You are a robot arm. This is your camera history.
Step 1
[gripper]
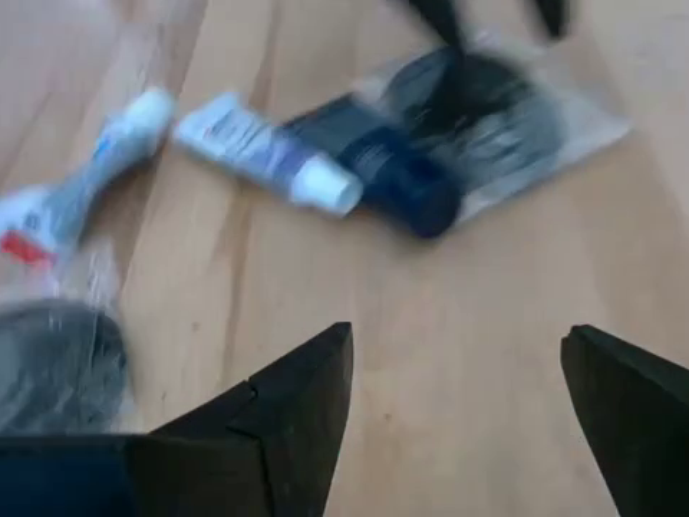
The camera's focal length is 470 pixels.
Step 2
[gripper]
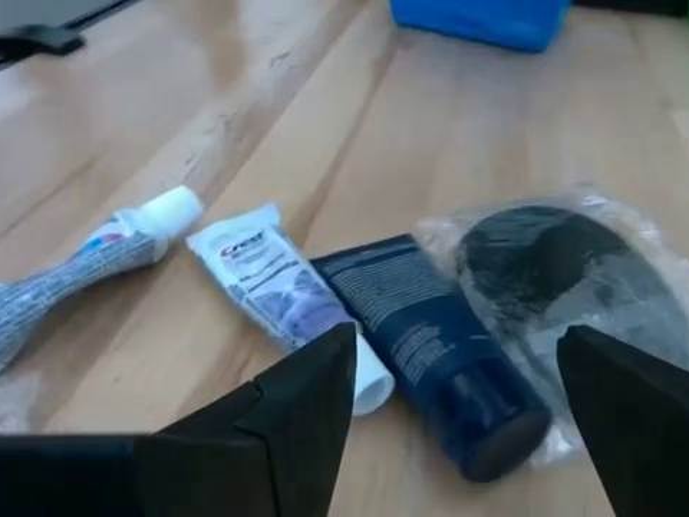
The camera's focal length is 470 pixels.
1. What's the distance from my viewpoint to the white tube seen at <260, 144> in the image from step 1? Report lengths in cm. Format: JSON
{"answer_cm": 19.9}
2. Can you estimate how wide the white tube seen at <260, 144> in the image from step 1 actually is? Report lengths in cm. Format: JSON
{"answer_cm": 2.5}
